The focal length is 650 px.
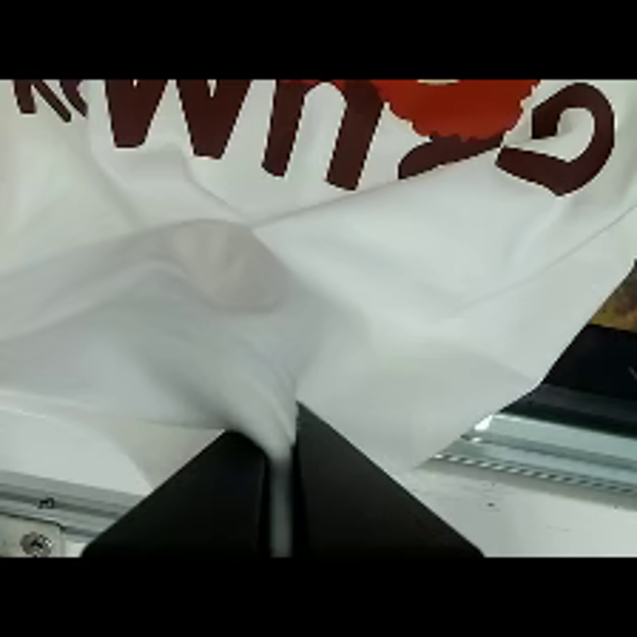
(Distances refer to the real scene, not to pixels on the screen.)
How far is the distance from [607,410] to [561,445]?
3.3cm

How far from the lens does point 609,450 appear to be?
1.296 feet

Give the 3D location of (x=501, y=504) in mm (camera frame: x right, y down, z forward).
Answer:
(145, 99, 420)

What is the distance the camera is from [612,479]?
0.403 m

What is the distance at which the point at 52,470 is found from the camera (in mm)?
431

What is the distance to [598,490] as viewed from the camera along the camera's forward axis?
1.338 ft

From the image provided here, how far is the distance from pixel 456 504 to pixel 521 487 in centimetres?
4.2

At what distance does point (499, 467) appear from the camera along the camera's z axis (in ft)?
1.342

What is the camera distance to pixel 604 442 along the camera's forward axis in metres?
0.393

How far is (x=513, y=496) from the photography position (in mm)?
416

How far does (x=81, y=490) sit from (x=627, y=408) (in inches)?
13.52

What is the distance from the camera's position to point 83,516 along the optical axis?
17.48 inches

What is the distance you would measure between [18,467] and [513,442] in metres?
0.319

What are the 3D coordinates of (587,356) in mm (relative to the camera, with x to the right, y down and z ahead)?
(175, 3, 369)

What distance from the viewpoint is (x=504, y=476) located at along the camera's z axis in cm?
41.1

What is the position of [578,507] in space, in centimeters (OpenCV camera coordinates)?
(19.1, 9.9, 41.5)

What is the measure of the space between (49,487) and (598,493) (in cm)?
35.4

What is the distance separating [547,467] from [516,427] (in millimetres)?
35
